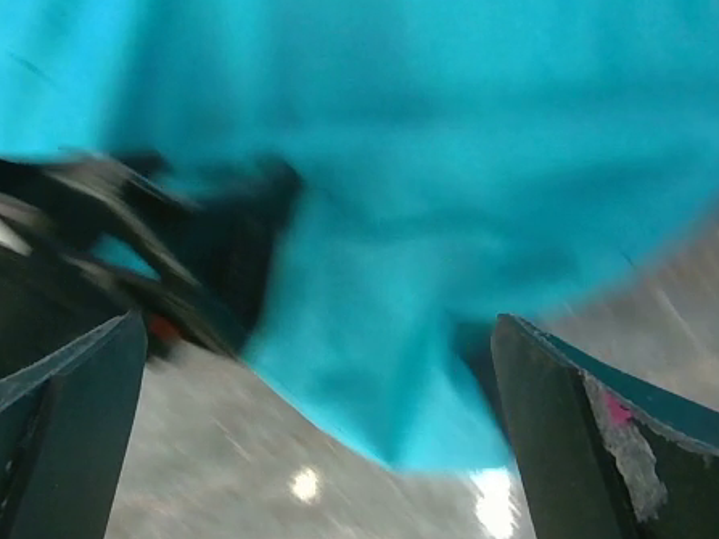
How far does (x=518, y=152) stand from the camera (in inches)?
8.86

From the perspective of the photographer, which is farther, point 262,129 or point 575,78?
point 262,129

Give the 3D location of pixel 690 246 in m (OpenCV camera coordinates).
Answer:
(0.106, -0.007, 0.207)

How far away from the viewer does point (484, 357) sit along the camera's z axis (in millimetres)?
240

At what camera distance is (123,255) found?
19.6cm

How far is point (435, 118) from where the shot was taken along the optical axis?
24.2cm

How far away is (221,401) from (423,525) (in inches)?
4.61

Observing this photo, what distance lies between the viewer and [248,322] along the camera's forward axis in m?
0.237

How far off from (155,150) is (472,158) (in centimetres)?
17.6

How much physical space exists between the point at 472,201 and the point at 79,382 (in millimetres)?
164

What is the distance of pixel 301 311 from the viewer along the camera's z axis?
10.73 inches

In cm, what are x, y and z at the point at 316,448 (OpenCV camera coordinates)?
(-2.0, 8.2, 29.2)

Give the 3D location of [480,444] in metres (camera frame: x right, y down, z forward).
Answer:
(0.045, 0.066, 0.243)

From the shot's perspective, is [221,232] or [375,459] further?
[375,459]

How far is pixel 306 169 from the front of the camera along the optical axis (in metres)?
0.272

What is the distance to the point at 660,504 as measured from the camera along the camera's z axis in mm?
80

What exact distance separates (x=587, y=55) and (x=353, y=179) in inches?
3.93

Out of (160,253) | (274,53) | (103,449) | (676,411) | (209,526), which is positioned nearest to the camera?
(676,411)

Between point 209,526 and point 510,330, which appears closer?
point 510,330

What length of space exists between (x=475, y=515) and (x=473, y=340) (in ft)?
0.237

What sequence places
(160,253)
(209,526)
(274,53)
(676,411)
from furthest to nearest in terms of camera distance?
1. (209,526)
2. (274,53)
3. (160,253)
4. (676,411)

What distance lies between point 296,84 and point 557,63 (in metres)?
0.113

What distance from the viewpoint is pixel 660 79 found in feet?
0.666
